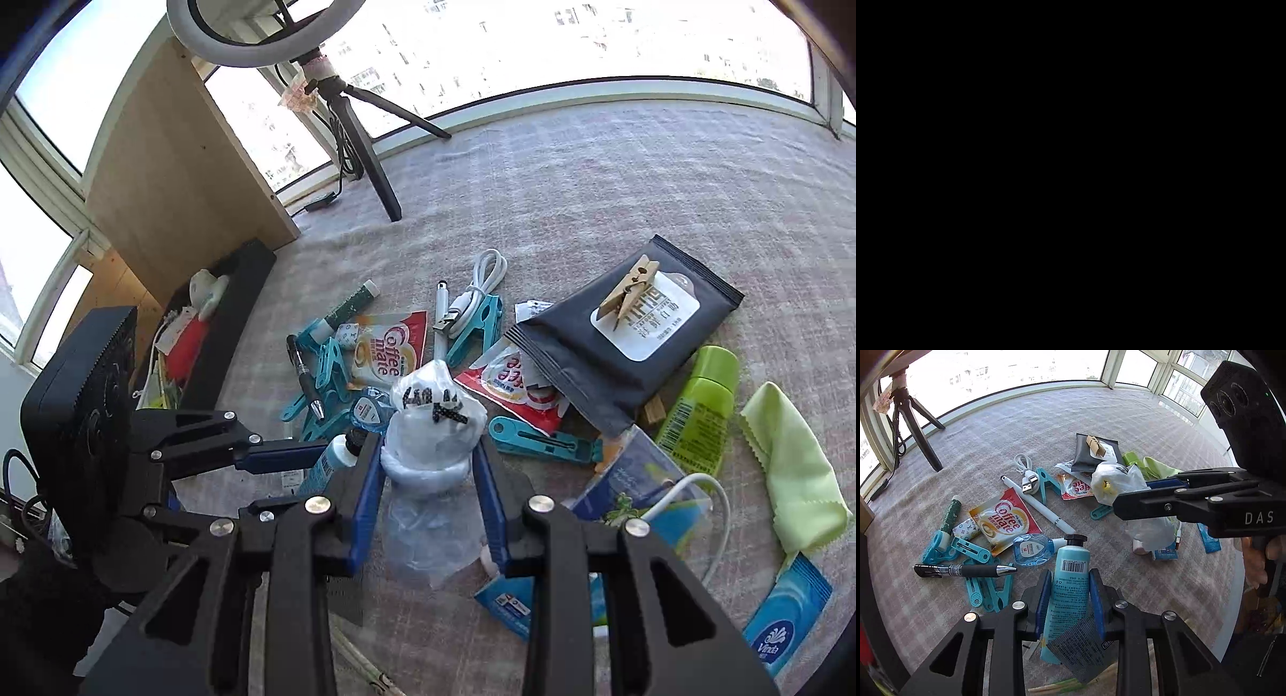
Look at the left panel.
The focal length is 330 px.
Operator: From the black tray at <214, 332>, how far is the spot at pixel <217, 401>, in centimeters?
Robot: Roughly 8.4 cm
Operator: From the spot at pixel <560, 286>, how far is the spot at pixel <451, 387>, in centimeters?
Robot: Roughly 13.9 cm
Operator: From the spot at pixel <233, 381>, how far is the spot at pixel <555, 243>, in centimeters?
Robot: Roughly 36.2 cm
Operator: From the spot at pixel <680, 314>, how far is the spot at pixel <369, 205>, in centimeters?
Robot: Roughly 36.0 cm
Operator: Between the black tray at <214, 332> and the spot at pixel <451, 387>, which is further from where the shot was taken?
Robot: The black tray at <214, 332>
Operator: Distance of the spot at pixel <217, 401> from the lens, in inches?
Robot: Roughly 13.3 in
